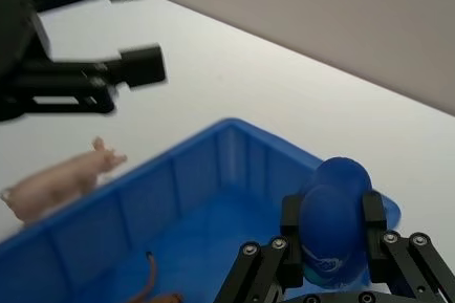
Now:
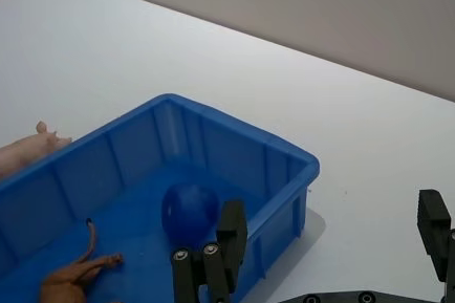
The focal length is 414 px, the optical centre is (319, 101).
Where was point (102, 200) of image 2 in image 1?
[159, 228]
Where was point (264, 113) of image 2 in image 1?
[321, 140]
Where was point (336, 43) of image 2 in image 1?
[393, 69]
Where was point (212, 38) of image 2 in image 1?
[263, 54]
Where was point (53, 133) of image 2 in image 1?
[111, 151]
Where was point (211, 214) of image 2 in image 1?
hidden
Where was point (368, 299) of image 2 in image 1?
on the gripper
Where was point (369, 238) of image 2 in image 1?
hidden
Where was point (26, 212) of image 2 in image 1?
[87, 240]
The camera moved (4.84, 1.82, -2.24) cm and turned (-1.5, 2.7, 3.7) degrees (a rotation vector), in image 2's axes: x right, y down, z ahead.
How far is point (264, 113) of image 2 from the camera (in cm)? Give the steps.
In image 1: (321, 140)
Lens distortion: small
With the camera's turn undone = (321, 140) rotated by (1.5, -2.7, -3.7) degrees = (304, 130)
Disparity in x = 304 - 264 = 40 px
Pixels from centre = 304 - 319 = -15 px
Depth = (focal length * move right - pixels from centre * move ahead) / disparity = (414 * 4.84 - (-15) * (-2.24)) / 40 = (2003.76 - 33.6) / 40 = 1970.16 / 40 = 49.3 cm
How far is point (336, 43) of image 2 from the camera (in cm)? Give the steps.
In image 1: (393, 69)
Lens distortion: small
With the camera's turn undone = (393, 69) rotated by (1.5, -2.7, -3.7) degrees = (371, 54)
Disparity in x = 371 - 336 = 35 px
Pixels from centre = 371 - 319 = 52 px
Depth = (focal length * move right - pixels from centre * move ahead) / disparity = (414 * 4.84 - 52 * (-2.24)) / 35 = (2003.76 - (-116.48)) / 35 = 2120.24 / 35 = 60.6 cm
